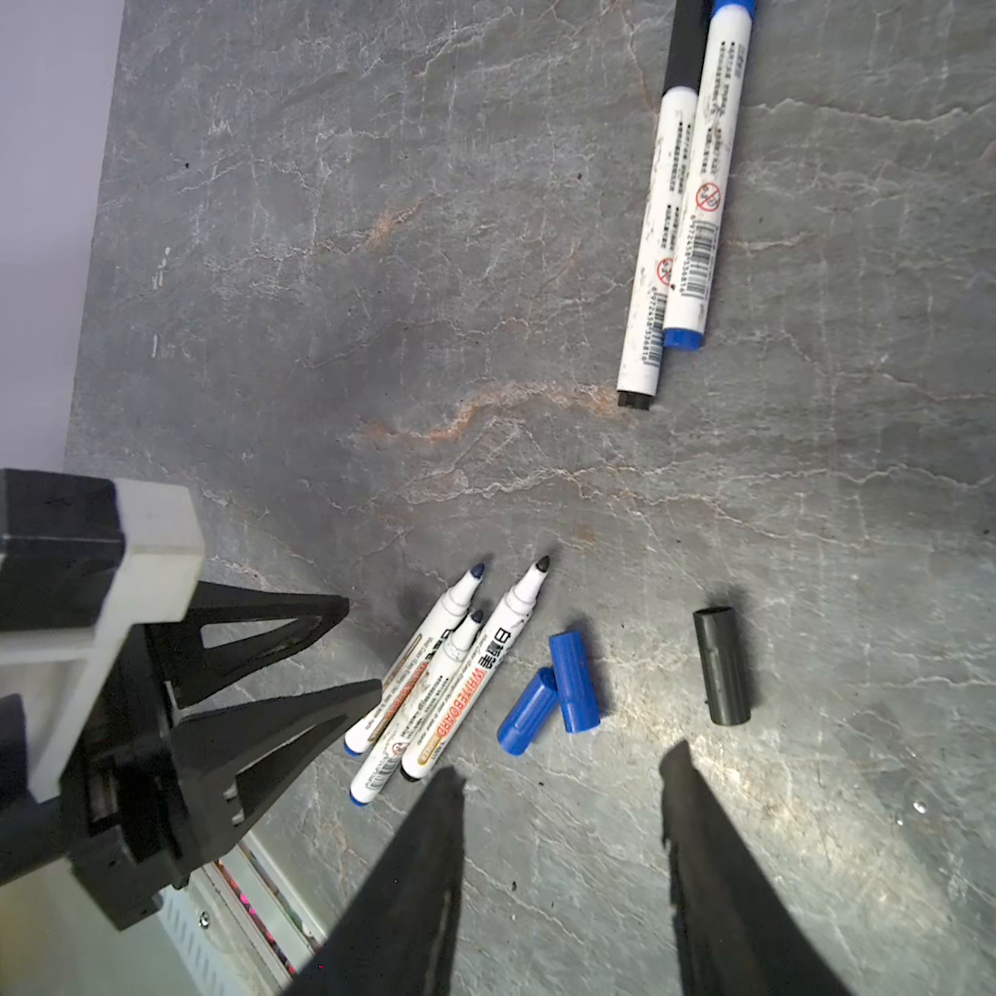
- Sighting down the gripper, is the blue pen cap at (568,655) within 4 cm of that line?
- no
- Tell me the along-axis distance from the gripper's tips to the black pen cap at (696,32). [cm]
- 17.2 cm from the fingertips.
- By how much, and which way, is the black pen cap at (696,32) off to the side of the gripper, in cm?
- Something like 4.8 cm right.
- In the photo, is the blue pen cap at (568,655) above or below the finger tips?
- The blue pen cap at (568,655) appears above the finger tips in the photo.
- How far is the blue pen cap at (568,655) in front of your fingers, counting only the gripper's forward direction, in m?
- Something like 0.101 m.
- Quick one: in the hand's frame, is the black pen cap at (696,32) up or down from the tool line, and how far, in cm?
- Go 12.9 cm up.
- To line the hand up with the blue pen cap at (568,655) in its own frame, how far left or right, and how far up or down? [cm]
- Move the gripper 0.4 cm right and 6.5 cm down.
